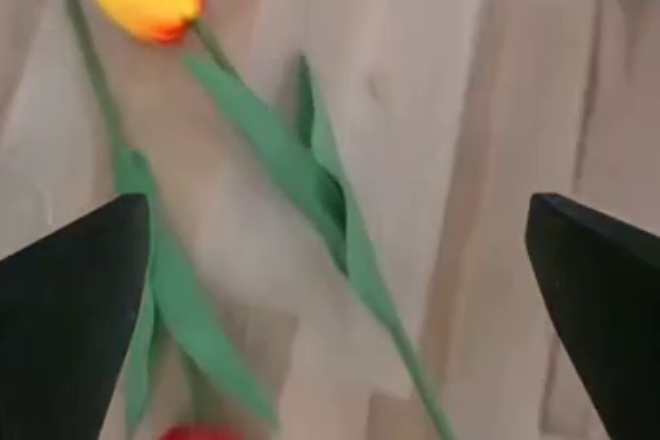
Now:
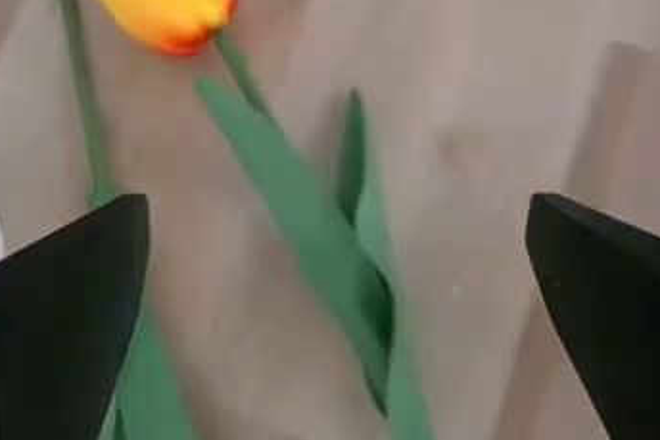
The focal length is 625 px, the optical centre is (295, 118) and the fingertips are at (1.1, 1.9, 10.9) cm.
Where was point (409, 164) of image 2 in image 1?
[347, 100]
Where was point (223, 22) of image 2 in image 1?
[197, 14]
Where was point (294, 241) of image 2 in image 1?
[267, 163]
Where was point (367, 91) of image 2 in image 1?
[310, 51]
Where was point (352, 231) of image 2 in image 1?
[309, 151]
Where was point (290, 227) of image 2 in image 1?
[263, 155]
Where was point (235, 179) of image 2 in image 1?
[218, 127]
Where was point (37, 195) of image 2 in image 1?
[71, 165]
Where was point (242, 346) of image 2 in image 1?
[240, 243]
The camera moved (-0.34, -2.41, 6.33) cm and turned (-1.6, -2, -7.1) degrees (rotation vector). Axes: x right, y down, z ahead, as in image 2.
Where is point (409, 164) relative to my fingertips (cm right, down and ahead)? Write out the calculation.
Match in image 1: (347, 100)
Lens distortion: small
Without the rotation = (347, 100) rotated by (1.6, 2, 7.1) degrees = (372, 90)
Shift in y = 90 - 164 = -74 px
Pixels from centre = 90 - 118 = -28 px
Depth = (focal length · move down - pixels from centre · move ahead) / shift = (625 · (-2.41) - (-28) · 6.33) / (-74) = (-1506.25 - (-177.24)) / (-74) = -1329.01 / (-74) = 18.0 cm
Right of the camera = (x - centre x) · depth / focal length = (409 - 295) · 18.0 / 625 = 3.3 cm
Down from the camera = (y - centre y) · depth / focal length = (164 - 118) · 18.0 / 625 = 1.3 cm
From the fingertips = (right, down, depth) - fingertips = (3.3, 1.3, 18.0) - (1.1, 1.9, 10.9) = (2.2, -0.6, 7.1) cm
If I closed now, would that point be between the fingertips? no
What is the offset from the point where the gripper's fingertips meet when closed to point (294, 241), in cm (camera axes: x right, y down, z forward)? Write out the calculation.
Match in image 1: (267, 163)
Lens distortion: small
Without the rotation = (267, 163) rotated by (1.6, 2, 7.1) degrees = (285, 143)
Shift in y = 143 - 241 = -98 px
Pixels from centre = 143 - 118 = 25 px
Depth = (focal length · move down - pixels from centre · move ahead) / shift = (625 · (-2.41) - 25 · 6.33) / (-98) = (-1506.25 - 158.25) / (-98) = -1664.5 / (-98) = 17.0 cm
Right of the camera = (x - centre x) · depth / focal length = (294 - 295) · 17.0 / 625 = 0.0 cm
Down from the camera = (y - centre y) · depth / focal length = (241 - 118) · 17.0 / 625 = 3.3 cm
From the fingertips = (right, down, depth) - fingertips = (0.0, 3.3, 17.0) - (1.1, 1.9, 10.9) = (-1.1, 1.4, 6.1) cm
If I closed now, would that point be between the fingertips? no
